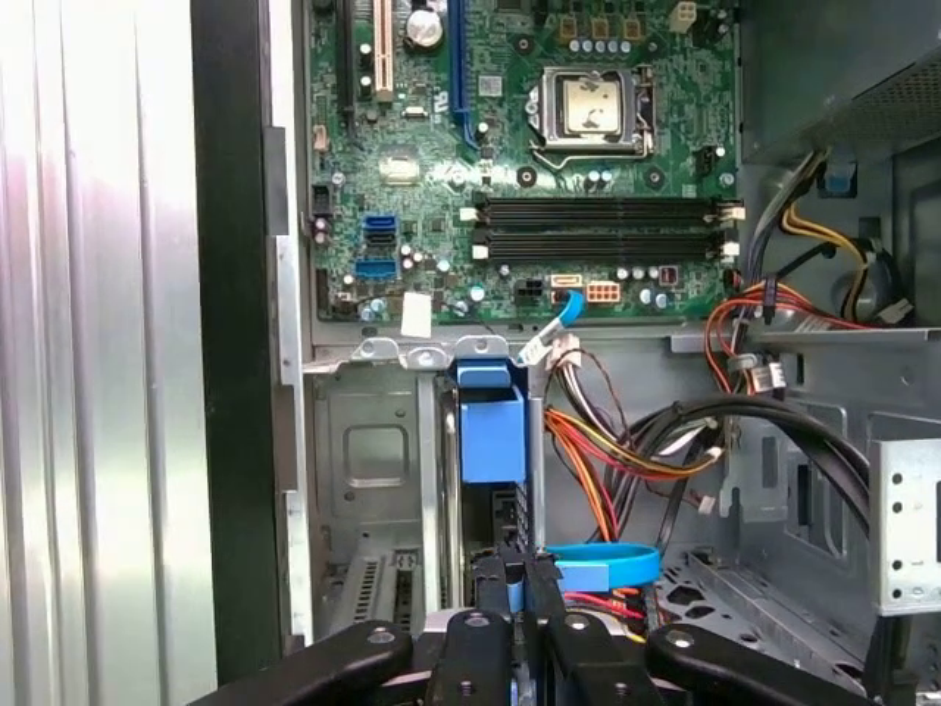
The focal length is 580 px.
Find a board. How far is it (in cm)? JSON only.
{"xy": [510, 50], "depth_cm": 33.4}
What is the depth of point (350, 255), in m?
0.328
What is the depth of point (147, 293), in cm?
16.7
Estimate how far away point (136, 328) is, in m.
0.168
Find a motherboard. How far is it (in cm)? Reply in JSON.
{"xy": [515, 153], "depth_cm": 33.5}
